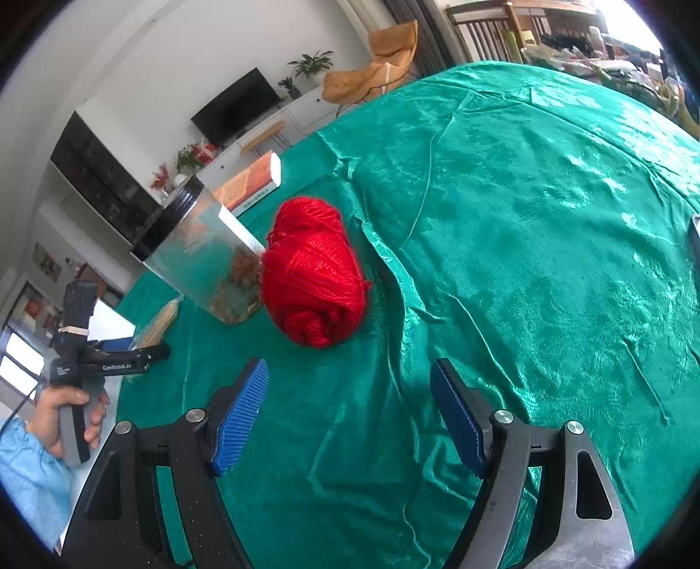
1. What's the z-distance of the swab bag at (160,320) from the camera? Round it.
Maybe 29 centimetres.
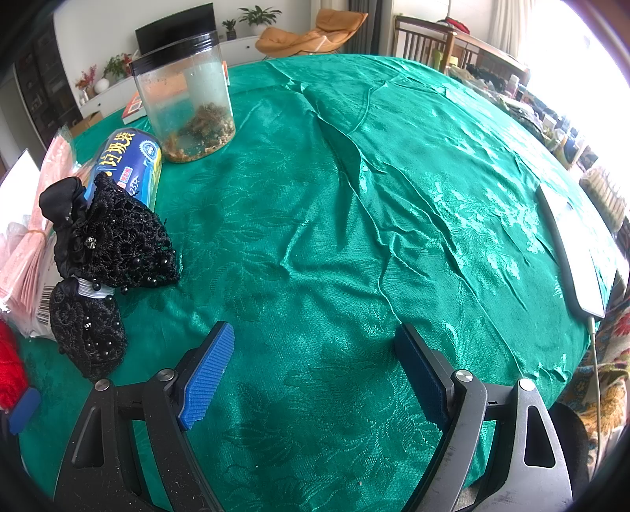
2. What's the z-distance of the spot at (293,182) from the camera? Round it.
Maybe 17 centimetres.
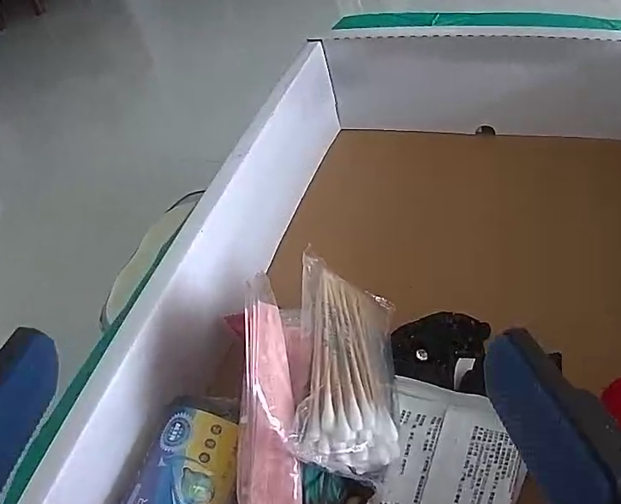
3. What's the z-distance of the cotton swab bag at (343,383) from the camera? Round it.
Maybe 24 centimetres.
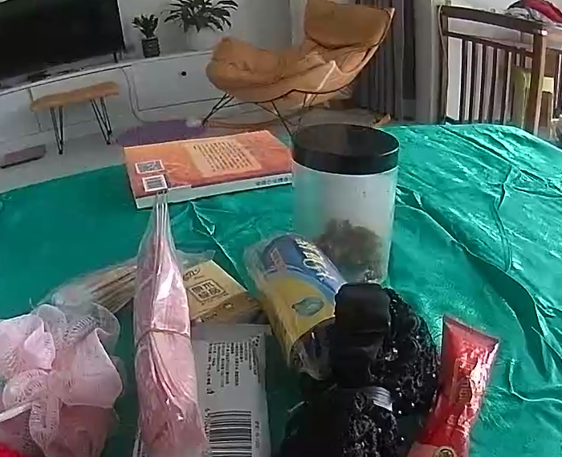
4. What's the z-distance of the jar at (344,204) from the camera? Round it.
Maybe 36 centimetres.
